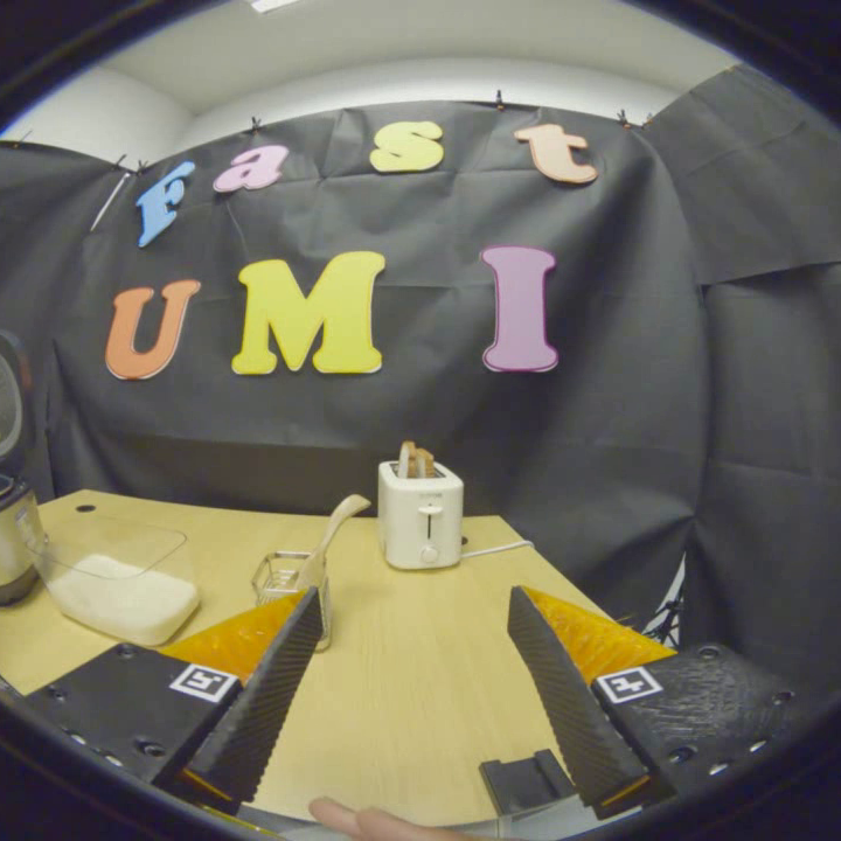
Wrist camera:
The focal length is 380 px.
The distance between the lens and the white toaster is 552 mm.
The white toaster measures 126 mm across.
